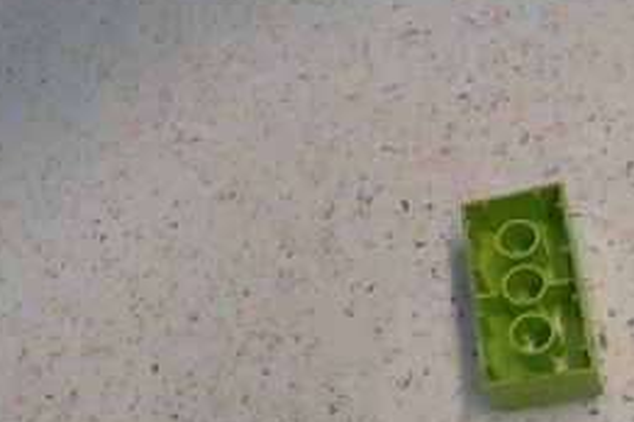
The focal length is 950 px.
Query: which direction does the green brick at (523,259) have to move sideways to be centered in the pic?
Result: Left
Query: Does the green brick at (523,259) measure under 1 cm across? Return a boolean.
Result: False
